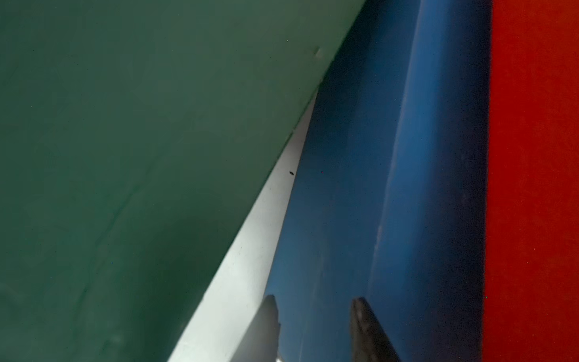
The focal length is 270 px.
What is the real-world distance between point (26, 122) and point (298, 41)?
81 millimetres

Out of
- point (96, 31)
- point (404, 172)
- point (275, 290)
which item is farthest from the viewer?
point (275, 290)

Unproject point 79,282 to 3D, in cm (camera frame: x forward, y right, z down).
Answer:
(7.3, -5.2, 2.3)

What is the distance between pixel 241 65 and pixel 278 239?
14.6 centimetres

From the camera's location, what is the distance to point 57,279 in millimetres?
72

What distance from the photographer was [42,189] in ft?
0.233

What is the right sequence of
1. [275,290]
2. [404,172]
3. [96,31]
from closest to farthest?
[96,31]
[404,172]
[275,290]

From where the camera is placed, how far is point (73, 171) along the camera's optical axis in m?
0.073

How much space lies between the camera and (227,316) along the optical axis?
0.198m

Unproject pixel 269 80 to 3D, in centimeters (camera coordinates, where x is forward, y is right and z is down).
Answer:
(9.3, -0.7, -3.3)

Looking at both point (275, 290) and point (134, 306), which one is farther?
point (275, 290)

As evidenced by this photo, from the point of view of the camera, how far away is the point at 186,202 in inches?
3.24

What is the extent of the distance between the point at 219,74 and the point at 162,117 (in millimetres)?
22

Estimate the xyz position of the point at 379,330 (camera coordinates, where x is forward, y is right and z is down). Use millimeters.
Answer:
(78, 26, 40)

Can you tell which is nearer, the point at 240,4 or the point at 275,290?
the point at 240,4

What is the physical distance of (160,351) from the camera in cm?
7.9

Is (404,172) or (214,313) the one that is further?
(214,313)

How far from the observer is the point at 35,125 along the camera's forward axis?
0.232 feet

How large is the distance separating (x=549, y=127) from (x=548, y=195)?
2.0cm

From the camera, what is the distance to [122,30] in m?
0.077

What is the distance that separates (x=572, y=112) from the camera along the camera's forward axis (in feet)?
0.228
